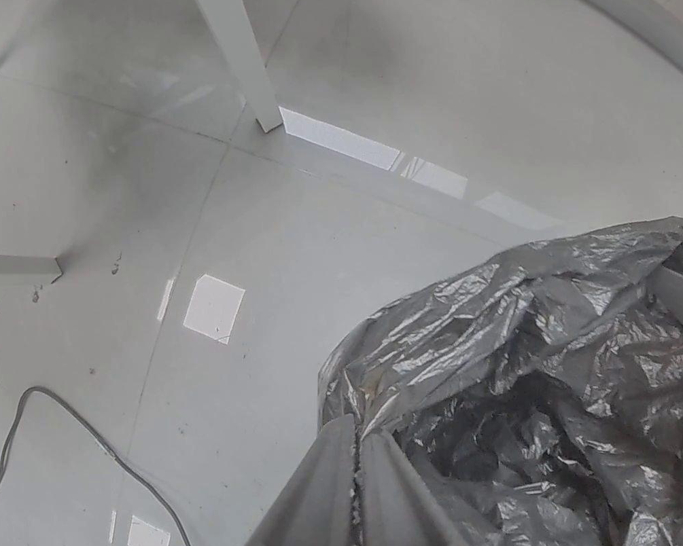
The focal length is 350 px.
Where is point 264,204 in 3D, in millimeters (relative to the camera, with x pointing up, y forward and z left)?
(77, 387, 87)

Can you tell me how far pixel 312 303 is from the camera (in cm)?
39.0

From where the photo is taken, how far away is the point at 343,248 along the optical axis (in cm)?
39.1

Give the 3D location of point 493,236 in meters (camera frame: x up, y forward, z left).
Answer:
(0.042, 0.399, -0.181)

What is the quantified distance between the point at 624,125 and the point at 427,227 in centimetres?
36.2

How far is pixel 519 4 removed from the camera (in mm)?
397

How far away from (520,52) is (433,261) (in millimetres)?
323

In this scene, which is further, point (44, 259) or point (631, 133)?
point (631, 133)

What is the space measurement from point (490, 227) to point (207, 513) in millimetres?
498

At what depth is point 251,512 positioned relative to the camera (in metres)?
0.39

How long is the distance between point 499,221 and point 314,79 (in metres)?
0.28

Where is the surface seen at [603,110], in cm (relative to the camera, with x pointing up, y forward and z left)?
(23.1, 40.4, -38.3)

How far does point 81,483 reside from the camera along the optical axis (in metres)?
0.38

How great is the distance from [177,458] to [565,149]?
633 millimetres

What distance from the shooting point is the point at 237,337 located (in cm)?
38.6

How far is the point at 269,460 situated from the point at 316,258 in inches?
9.65

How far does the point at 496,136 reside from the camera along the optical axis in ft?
1.30

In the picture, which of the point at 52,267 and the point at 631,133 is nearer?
the point at 52,267

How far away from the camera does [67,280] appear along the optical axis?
375 millimetres

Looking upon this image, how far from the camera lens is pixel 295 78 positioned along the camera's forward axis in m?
0.39
